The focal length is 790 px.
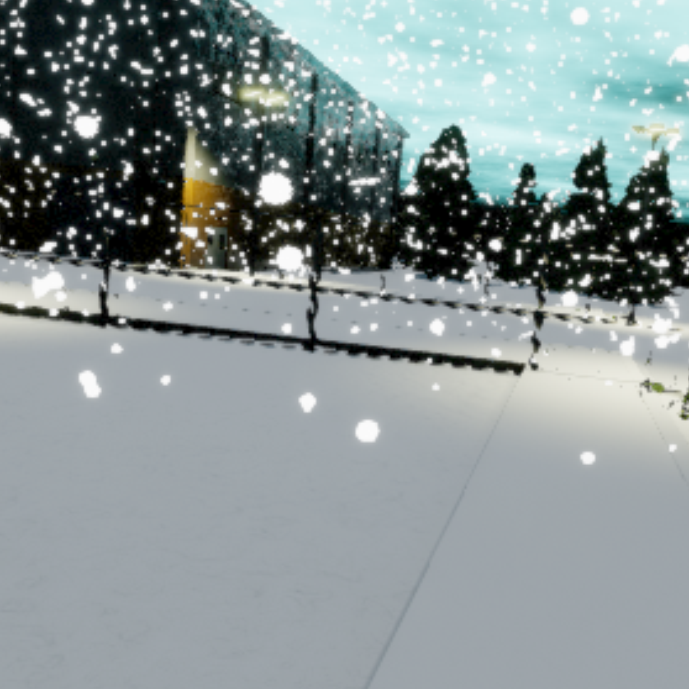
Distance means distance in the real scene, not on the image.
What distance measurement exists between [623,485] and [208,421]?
5.66m

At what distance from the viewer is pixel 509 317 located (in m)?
36.4

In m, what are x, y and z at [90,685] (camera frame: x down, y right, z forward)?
(1.90, -1.35, 4.77)

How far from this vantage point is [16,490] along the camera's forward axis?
811 cm

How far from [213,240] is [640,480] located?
44.2 m

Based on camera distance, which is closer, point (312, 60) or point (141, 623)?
point (141, 623)

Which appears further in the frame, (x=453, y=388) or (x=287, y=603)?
(x=453, y=388)

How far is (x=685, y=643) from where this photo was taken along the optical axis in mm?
4937

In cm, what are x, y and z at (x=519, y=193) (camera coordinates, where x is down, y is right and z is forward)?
(-1370, 1629, 7068)

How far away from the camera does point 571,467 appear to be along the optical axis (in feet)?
30.5

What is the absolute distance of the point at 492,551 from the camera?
6505 millimetres

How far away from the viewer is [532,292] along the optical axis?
211 ft

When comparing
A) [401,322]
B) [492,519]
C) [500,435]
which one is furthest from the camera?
[401,322]

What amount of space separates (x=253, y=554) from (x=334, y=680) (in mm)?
2052

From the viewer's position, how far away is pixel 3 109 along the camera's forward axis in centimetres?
4808

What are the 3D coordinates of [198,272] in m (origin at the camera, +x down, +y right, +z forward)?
(-3.64, -7.05, 43.61)

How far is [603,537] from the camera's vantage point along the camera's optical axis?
22.7 ft

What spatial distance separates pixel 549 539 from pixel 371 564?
1.60m

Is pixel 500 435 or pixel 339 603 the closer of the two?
pixel 339 603

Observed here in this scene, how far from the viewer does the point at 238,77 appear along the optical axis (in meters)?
51.7

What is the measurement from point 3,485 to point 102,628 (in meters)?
3.27

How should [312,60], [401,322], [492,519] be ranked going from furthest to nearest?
1. [312,60]
2. [401,322]
3. [492,519]

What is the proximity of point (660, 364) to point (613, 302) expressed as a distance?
3990cm
